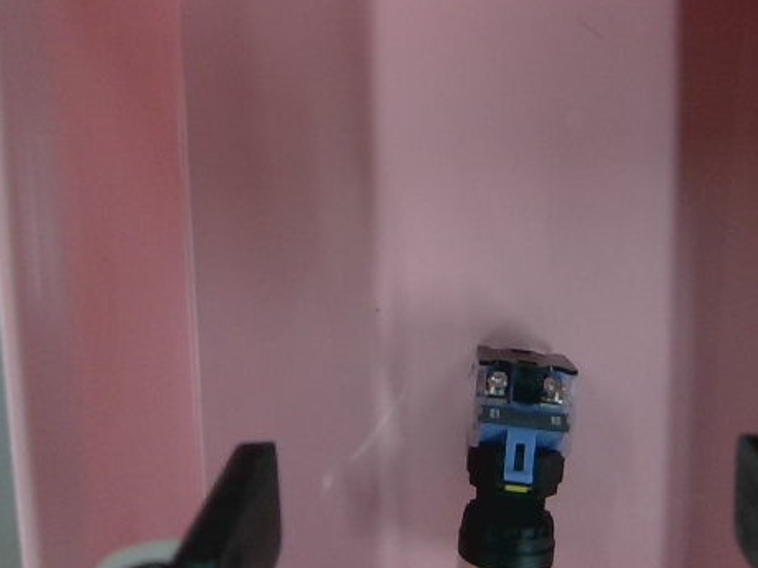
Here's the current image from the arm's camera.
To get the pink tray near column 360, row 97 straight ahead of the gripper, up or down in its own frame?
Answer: Up
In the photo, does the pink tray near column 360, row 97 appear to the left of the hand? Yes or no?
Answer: Yes
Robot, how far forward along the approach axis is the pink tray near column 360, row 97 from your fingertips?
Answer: 0.087 m
